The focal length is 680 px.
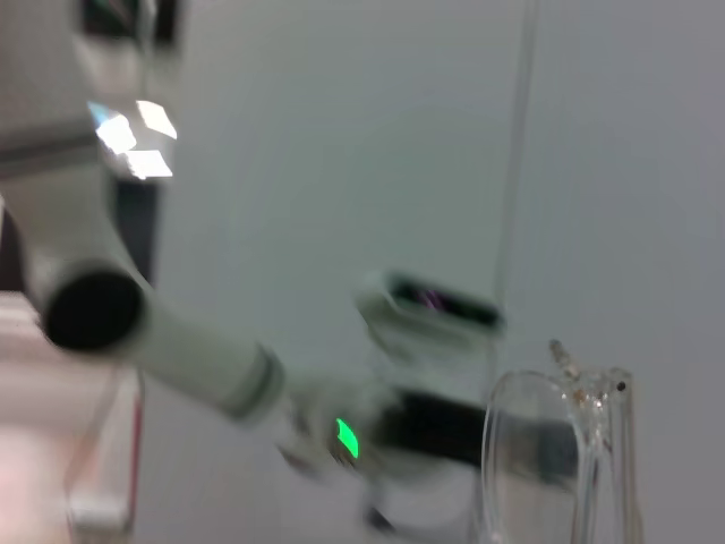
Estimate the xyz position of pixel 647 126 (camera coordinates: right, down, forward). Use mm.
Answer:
(289, -154, 722)

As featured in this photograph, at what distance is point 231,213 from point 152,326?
0.372 metres

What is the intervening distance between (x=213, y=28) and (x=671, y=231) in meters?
0.540

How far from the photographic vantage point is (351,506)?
74.8 centimetres

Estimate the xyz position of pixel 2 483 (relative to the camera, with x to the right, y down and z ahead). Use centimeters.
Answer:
(-177.5, 101.3, 334.5)

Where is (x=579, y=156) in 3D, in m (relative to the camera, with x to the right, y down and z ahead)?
(0.221, -0.123, 0.727)

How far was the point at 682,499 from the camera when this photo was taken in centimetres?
72.5

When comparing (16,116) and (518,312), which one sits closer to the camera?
(16,116)

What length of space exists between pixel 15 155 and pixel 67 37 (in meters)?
0.072

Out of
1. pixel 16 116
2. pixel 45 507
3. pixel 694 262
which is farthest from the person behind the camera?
pixel 45 507

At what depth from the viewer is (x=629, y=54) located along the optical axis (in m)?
0.726

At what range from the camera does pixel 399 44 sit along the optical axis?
0.749 meters

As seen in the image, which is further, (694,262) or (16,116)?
(694,262)

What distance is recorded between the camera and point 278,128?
2.479ft

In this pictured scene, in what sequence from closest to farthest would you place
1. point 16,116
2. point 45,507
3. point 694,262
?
point 16,116
point 694,262
point 45,507

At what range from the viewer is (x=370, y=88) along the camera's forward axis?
0.748m

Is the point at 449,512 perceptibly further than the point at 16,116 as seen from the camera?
Yes

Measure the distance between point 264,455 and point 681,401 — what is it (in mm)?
446

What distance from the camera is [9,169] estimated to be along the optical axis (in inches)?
15.03

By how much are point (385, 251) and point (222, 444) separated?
0.916 feet

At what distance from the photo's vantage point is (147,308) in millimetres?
398

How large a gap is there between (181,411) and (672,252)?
0.553 meters

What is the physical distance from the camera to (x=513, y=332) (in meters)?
0.732
